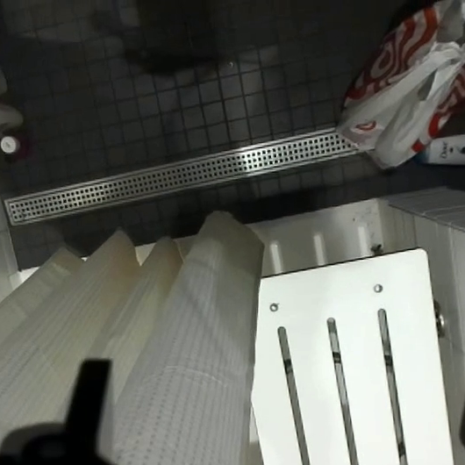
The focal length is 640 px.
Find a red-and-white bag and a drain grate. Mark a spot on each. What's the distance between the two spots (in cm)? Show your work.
Red-and-white bag: pixel (404, 80), depth ≈ 123.2 cm
Drain grate: pixel (180, 179), depth ≈ 161.9 cm
Gap across the image ≈ 43.7 cm
Depth gap = 161.9 - 123.2 = 38.7 cm
Straight-line distance = √(gap across the image² + depth gap²) = √(43.7² + 38.7²) = 58.4 cm
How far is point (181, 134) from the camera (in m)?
1.595
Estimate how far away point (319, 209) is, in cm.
160.0
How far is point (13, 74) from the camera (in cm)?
160.6
